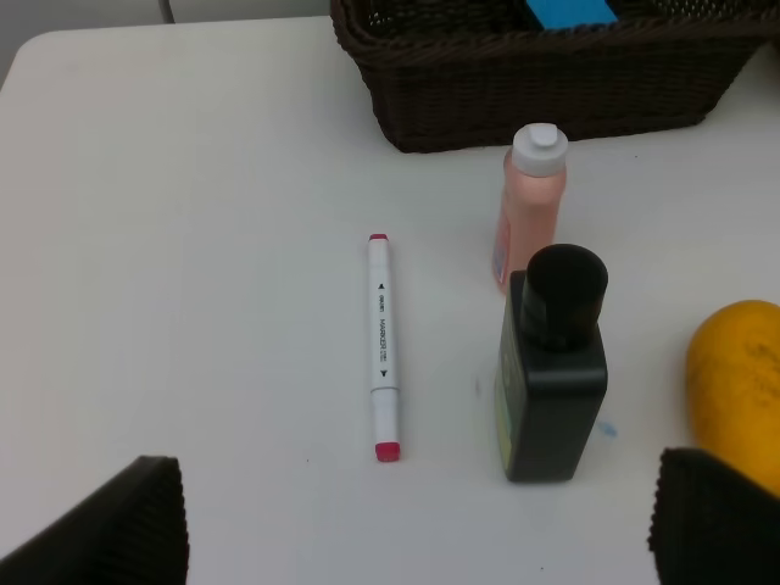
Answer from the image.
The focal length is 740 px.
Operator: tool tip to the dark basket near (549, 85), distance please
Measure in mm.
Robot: The straight-line distance between the gripper tips and the dark basket near (549, 85) is 406 mm.
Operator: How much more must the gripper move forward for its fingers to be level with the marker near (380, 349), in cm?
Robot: Depth-wise, along the approach, the marker near (380, 349) lies in front of the fingers by 26.8 cm.
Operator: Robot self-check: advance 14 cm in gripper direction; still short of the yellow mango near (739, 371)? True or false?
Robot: True.
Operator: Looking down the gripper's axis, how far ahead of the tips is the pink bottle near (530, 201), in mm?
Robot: In the gripper's forward direction, the gap from the tips to the pink bottle near (530, 201) measures 273 mm.
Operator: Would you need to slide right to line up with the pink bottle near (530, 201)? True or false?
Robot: True.
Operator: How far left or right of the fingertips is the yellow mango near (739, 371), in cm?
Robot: The left-right offset of the yellow mango near (739, 371) with respect to the end effector is 16.1 cm right.
